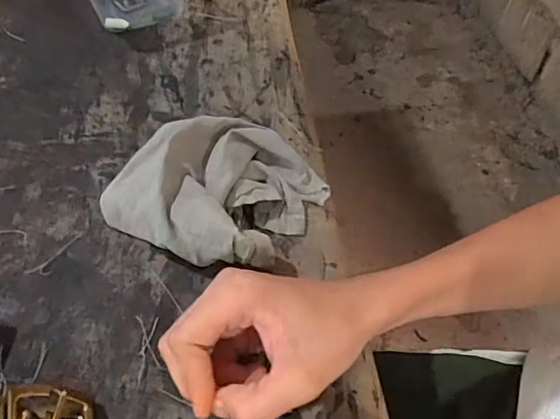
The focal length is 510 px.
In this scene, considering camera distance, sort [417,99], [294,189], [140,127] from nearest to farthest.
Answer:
1. [294,189]
2. [140,127]
3. [417,99]

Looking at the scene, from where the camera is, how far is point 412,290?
30.6 cm

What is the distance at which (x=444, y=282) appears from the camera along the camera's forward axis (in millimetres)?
314

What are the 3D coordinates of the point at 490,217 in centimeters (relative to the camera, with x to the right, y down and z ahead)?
(60.5, 2.3, 145.7)

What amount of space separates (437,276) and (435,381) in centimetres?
19.1

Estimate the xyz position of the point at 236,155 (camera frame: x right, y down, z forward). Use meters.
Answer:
(-0.032, -0.039, 0.369)

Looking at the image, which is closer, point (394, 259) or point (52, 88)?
point (52, 88)

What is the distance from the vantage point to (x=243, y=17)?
0.52m

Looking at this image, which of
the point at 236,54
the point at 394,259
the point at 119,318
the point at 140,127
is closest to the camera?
the point at 119,318

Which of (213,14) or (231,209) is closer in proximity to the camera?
(231,209)

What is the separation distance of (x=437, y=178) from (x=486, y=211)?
171 mm

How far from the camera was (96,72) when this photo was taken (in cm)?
46.8

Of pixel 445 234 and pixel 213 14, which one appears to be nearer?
pixel 213 14

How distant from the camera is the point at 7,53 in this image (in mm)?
479

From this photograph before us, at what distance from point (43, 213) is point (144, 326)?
12.4 cm

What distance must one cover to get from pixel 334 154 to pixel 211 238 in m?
1.18

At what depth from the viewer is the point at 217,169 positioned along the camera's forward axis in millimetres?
362

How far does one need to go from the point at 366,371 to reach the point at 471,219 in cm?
122.5

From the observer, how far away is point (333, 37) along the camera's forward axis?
1.85 metres

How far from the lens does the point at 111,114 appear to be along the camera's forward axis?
0.44 m

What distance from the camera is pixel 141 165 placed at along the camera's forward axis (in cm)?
36.3

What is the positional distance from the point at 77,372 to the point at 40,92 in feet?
0.87

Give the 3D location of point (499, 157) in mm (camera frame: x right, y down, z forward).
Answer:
(661, -155, 1525)
